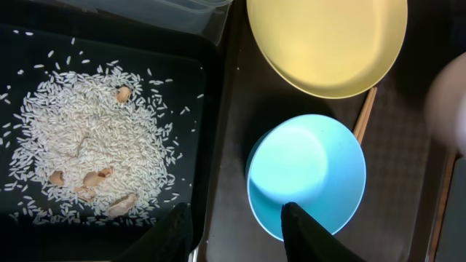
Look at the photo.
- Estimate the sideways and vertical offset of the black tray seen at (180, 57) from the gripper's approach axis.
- 0.051 meters left, then 0.037 meters up
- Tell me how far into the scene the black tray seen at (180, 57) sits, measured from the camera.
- 0.223 meters
